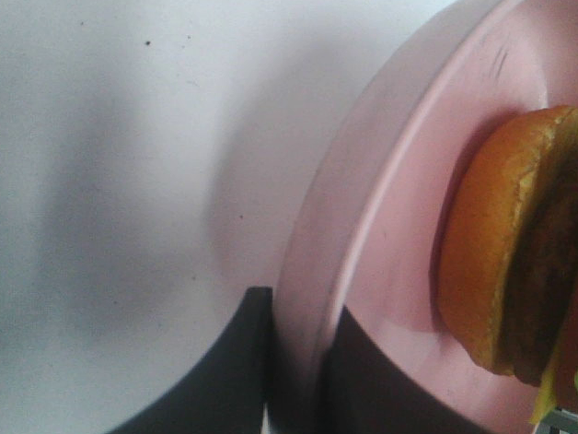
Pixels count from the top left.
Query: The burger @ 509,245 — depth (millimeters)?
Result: It's 142 millimeters away.
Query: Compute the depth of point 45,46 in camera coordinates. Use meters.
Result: The camera is 0.123 meters from point 45,46.
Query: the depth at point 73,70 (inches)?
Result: About 5.1 inches from the camera.
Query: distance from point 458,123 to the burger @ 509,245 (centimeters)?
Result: Estimated: 4.0 centimeters.
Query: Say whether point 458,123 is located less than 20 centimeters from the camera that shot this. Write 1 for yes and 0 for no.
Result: 1
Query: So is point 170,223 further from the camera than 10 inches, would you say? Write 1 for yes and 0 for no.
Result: 0
